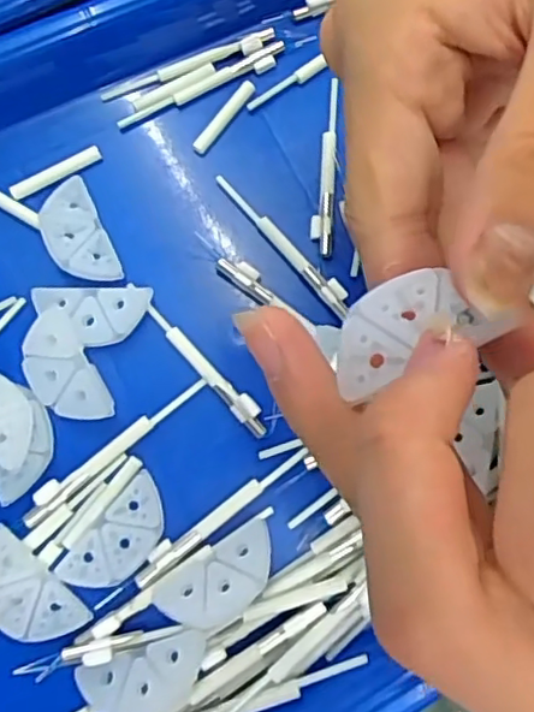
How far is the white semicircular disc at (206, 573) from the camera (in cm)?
22.1
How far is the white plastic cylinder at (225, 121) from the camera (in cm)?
26.9
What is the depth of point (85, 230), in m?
0.244
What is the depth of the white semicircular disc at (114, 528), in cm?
22.4
